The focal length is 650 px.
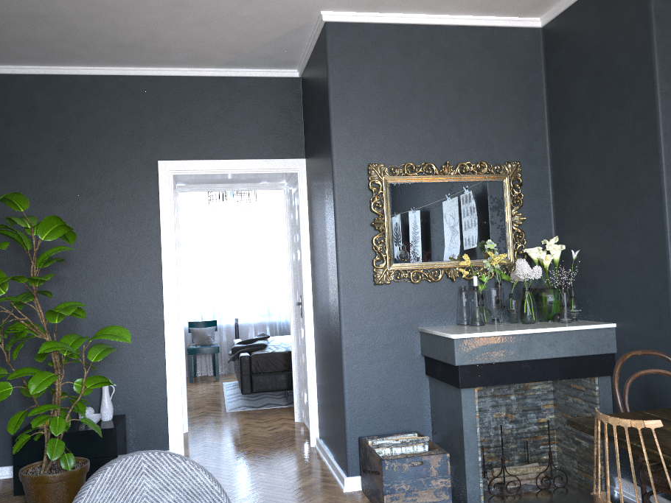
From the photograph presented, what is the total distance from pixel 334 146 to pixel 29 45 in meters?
2.23

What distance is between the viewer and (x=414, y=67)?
4257mm

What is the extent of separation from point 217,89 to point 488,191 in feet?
7.52

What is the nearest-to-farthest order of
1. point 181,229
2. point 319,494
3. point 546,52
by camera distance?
point 319,494 → point 546,52 → point 181,229

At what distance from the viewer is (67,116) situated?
4927 millimetres

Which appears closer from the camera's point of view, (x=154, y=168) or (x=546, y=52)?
(x=546, y=52)

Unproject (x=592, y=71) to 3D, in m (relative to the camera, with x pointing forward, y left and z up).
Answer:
(3.89, -1.53, 1.07)

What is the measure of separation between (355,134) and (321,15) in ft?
2.57

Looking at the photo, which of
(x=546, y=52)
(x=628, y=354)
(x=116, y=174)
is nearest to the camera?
(x=628, y=354)

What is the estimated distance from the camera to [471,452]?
3622mm

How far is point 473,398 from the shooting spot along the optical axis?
3.64 m

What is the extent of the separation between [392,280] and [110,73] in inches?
107

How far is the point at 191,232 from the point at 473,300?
20.3ft

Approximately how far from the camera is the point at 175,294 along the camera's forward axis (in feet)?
16.4

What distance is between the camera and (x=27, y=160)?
4.86m

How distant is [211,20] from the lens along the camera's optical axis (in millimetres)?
4185

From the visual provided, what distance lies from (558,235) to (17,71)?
160 inches

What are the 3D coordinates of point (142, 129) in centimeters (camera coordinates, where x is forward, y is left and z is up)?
(502, 148, 93)

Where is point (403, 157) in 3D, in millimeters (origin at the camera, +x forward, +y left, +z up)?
(4215, -440, 604)

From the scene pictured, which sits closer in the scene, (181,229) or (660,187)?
(660,187)

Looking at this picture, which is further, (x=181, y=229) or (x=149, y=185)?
(x=181, y=229)

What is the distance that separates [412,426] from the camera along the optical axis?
4.13 m

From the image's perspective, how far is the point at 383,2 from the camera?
404 cm
